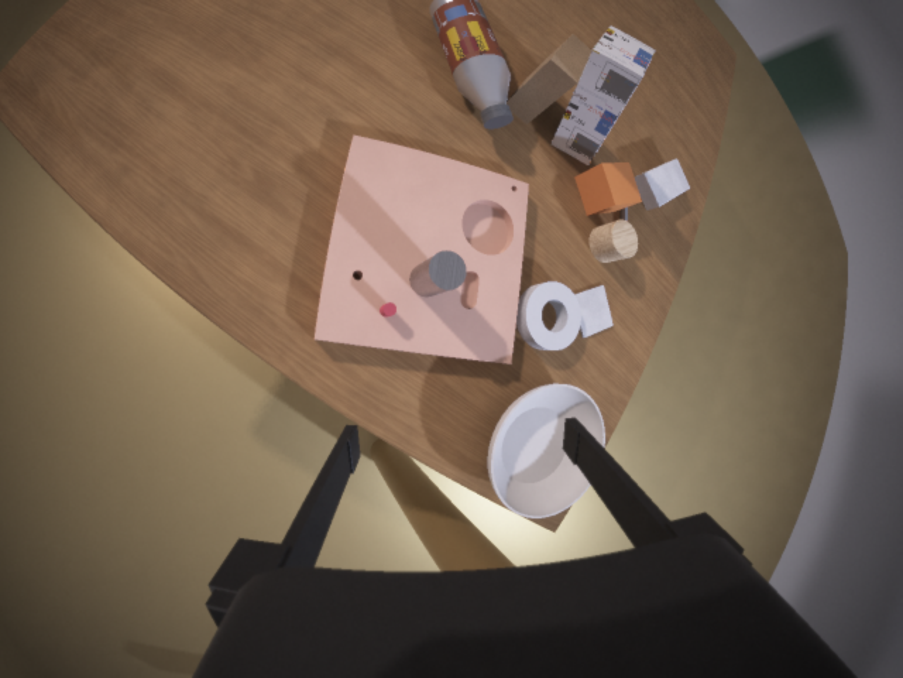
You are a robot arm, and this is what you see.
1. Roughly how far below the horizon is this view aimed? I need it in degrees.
about 69 degrees
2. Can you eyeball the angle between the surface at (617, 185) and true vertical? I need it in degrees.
about 89 degrees
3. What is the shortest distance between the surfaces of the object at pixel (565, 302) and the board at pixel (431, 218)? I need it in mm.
about 8 mm
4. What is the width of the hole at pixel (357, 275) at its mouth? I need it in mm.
about 8 mm
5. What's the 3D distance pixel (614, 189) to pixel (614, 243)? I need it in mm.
about 58 mm
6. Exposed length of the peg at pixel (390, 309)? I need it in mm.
about 17 mm
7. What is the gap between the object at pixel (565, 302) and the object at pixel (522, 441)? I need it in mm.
about 33 mm
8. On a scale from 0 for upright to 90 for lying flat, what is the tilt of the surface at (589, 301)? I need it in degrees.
about 90 degrees
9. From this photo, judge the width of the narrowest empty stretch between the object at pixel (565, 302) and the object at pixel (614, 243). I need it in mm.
about 66 mm
